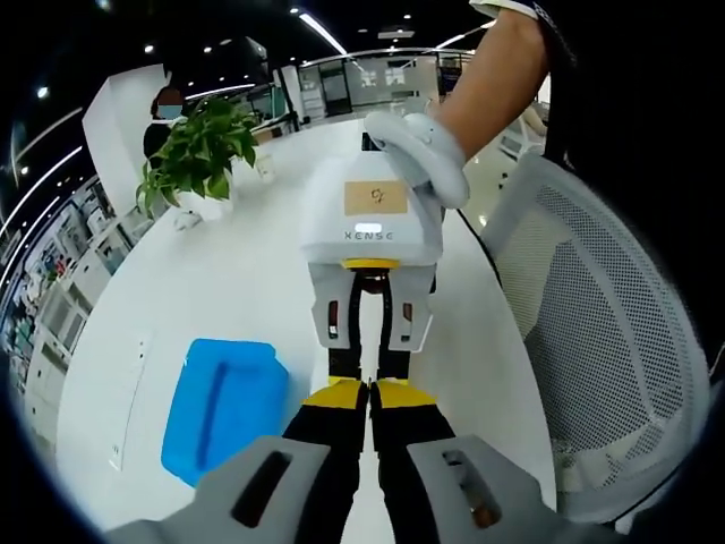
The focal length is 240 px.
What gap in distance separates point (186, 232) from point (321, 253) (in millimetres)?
726

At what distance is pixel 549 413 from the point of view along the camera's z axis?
0.179 m

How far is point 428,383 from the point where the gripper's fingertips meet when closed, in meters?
0.123

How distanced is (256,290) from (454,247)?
0.311 m

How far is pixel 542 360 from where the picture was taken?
0.223 m

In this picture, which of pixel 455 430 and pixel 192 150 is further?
pixel 192 150

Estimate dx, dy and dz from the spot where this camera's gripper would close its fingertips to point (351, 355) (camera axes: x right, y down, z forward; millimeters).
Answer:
(-15, -2, 45)

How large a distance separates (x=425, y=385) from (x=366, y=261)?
17.2 cm

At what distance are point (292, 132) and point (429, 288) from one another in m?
1.900

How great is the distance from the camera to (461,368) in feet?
0.715

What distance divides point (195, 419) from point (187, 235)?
1.901 ft

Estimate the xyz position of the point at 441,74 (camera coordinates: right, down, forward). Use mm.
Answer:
(1734, -4729, 4025)

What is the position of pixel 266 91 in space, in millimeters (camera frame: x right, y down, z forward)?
(-2454, -4418, 4175)

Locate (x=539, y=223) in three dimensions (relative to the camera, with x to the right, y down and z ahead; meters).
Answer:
(0.234, -0.068, 0.261)

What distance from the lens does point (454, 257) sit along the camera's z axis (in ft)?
1.090

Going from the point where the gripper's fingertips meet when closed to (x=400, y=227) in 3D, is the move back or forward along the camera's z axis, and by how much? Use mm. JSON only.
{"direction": "back", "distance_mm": 25}

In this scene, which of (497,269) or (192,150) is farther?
(192,150)

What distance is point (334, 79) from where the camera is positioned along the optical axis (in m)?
4.561

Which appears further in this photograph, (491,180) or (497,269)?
(491,180)

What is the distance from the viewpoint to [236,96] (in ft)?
13.430

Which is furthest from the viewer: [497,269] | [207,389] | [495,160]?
[495,160]

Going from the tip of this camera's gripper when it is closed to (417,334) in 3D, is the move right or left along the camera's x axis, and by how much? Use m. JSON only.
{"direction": "right", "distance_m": 0.030}

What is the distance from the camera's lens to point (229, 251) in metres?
0.442

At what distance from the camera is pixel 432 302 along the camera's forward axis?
0.284 meters

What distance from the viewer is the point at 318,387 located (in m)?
0.226

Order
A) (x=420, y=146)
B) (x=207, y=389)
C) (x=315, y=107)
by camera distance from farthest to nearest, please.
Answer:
(x=315, y=107) > (x=207, y=389) > (x=420, y=146)

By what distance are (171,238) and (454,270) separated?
80.5cm
